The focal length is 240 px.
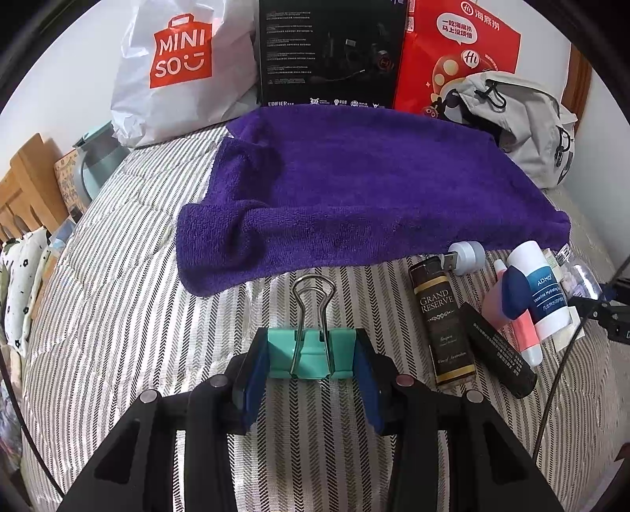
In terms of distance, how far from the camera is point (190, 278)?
0.125m

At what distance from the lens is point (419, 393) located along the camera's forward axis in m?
0.066

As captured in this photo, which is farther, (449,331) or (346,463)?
(449,331)

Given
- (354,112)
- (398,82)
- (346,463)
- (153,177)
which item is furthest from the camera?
(398,82)

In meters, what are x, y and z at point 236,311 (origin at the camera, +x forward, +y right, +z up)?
(0.135, -0.044, -0.022)

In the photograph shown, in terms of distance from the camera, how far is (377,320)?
0.133 meters

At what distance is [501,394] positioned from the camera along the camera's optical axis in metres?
0.100

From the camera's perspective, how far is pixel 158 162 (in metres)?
0.244

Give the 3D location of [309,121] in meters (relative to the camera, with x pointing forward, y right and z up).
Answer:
(0.248, -0.002, 0.181)

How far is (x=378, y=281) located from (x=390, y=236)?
0.029 m

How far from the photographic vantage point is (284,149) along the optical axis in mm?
228

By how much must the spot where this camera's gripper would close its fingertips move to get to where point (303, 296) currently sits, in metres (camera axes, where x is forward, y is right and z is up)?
(0.011, -0.004, 0.021)

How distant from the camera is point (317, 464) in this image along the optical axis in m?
0.088

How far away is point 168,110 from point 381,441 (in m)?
0.404

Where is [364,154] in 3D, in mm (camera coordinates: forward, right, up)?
(230, 56, 126)

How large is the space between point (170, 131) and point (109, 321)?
285mm

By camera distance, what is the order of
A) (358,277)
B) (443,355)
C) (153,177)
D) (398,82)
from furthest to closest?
(398,82) → (153,177) → (358,277) → (443,355)

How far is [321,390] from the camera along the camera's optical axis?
0.363ft

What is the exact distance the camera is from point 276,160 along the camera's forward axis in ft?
0.684

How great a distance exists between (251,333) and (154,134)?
33.5 cm

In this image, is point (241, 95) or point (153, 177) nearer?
point (153, 177)

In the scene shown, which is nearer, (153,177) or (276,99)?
(153,177)

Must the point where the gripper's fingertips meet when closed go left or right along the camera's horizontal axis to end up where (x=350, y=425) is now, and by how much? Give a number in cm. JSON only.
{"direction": "right", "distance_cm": 1.9}

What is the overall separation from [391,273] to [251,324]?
0.093m

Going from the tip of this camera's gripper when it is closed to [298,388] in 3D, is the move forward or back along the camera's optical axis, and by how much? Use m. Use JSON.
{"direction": "back", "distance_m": 0.019}

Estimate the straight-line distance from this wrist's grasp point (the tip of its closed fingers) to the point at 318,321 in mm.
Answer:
9

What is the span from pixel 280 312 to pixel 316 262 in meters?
0.039
